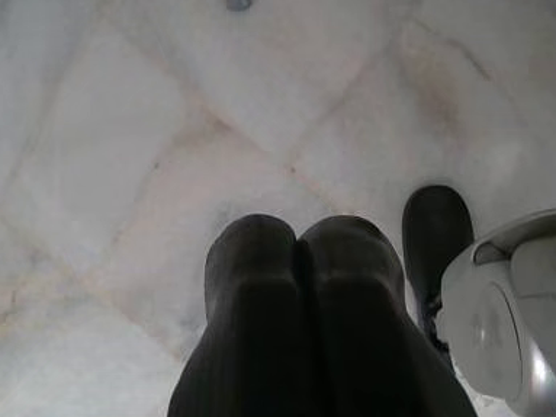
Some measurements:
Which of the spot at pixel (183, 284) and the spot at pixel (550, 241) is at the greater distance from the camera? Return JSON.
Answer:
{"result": "spot at pixel (183, 284)"}
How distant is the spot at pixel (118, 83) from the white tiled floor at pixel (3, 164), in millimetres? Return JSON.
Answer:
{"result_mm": 165}
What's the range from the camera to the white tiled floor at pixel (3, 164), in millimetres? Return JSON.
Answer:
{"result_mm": 665}
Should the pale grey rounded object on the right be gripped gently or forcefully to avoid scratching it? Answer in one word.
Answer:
Gently
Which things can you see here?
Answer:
A black shoe-like object, a pale grey rounded object, two dark rounded shapes at the bottom and a small dark item at the top edge.
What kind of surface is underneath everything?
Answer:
A pale, marble-like floor
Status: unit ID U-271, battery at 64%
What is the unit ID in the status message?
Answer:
U-271
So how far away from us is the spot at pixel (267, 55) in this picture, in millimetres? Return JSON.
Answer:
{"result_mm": 631}
